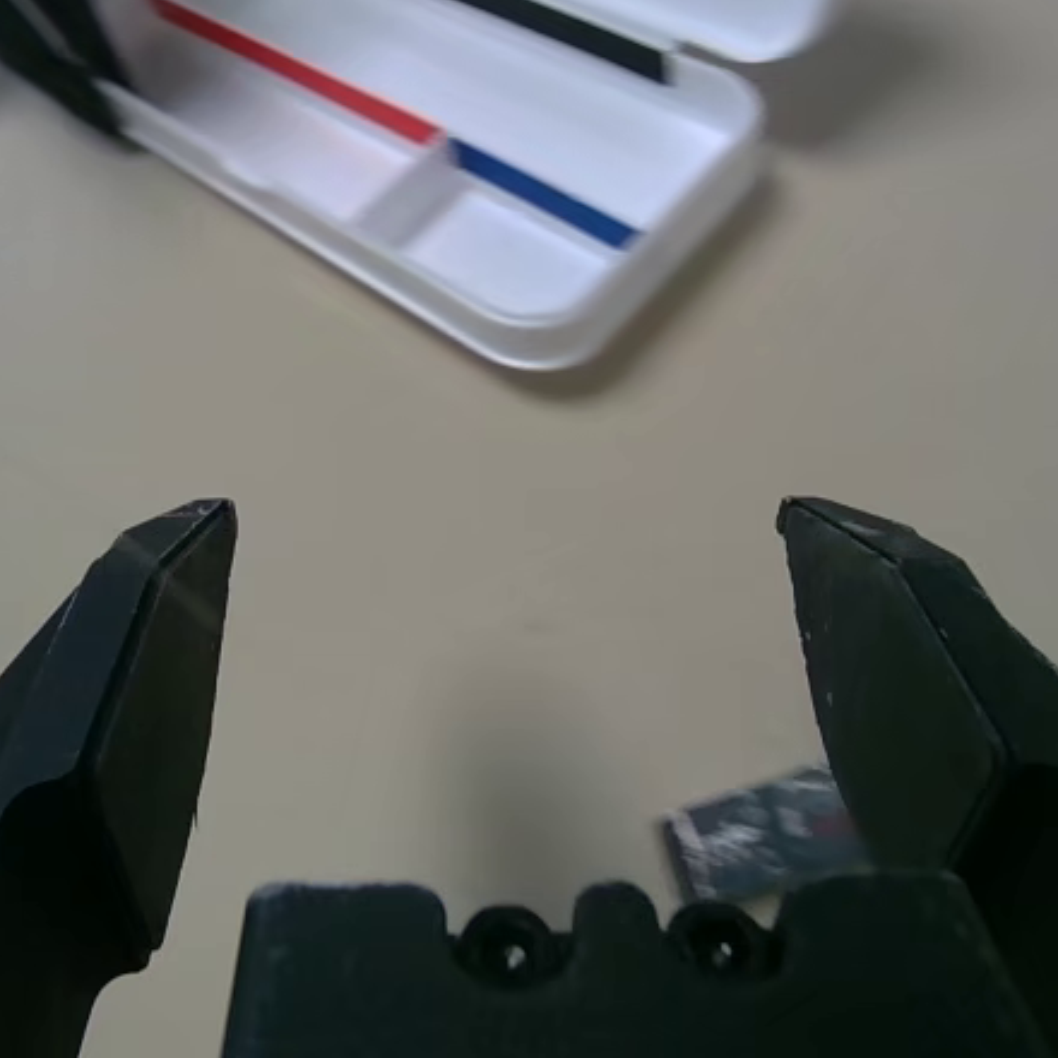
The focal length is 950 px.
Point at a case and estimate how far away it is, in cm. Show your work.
Pixel: (460, 97)
Edges: (131, 137), (758, 137)
Size in pixels = 758 − 131 = 627 px
Real size ≈ 17.1 cm
Depth = focal length × real size / size in pixels = 950 × 17.1 / 627 = 25.9 cm
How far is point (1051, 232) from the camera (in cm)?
21.6
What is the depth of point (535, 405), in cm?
21.9
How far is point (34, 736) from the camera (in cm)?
7.6
